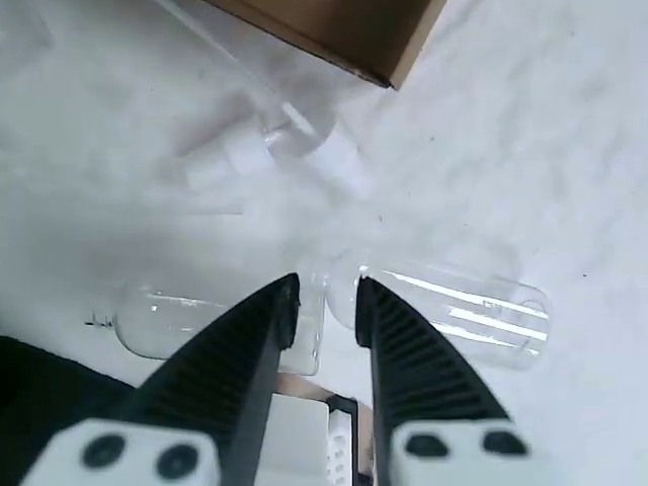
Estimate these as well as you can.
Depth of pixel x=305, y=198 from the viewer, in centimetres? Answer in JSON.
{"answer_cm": 22.9}

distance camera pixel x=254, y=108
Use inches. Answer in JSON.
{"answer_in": 8.3}

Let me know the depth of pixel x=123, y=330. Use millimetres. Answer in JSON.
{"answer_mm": 251}

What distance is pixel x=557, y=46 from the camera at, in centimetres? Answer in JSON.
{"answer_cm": 20.5}

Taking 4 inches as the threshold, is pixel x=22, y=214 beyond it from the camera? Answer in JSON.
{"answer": true}

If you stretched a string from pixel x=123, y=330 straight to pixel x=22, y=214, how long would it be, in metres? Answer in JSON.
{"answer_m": 0.077}

